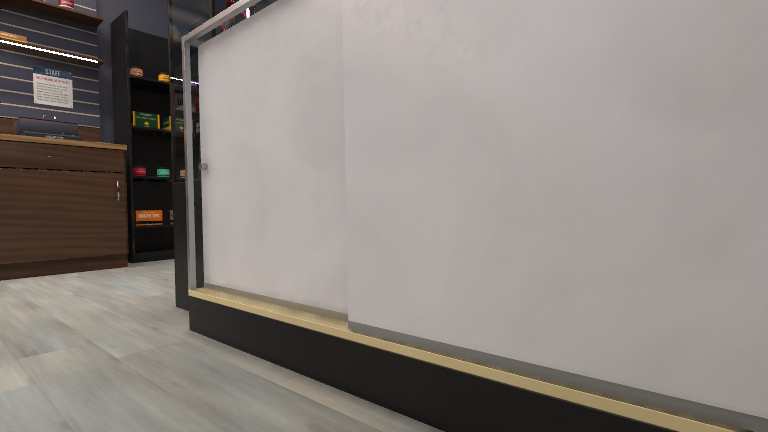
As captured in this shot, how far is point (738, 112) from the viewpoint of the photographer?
19.14 inches

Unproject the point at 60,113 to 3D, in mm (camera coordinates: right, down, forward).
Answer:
(-2518, -798, 3240)

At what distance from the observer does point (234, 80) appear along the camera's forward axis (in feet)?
4.211

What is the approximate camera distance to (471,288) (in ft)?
2.369

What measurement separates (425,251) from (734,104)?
487 millimetres

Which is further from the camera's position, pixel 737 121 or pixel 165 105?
pixel 165 105

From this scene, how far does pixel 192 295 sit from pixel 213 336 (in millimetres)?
180

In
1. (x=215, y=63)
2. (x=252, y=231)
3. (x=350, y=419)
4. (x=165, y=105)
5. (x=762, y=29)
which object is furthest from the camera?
(x=165, y=105)

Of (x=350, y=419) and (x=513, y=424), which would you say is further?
(x=350, y=419)

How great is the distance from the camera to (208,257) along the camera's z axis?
1424 millimetres

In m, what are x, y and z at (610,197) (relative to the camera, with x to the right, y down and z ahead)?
(0.314, -0.026, 0.577)

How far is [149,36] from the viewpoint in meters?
3.717

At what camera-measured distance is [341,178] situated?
3.226ft

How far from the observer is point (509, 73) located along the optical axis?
26.25 inches

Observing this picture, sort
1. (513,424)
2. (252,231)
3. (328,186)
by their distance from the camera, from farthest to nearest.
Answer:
(252,231), (328,186), (513,424)

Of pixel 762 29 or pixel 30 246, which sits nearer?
pixel 762 29

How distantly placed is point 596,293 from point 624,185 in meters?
0.156

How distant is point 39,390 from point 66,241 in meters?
2.255

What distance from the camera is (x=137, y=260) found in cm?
335.3

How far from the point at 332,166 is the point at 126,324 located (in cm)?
109.5

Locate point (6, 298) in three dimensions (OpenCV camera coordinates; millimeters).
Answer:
(-1838, 402, 2026)

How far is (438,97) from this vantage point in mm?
756

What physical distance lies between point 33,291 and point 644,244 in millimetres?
2766
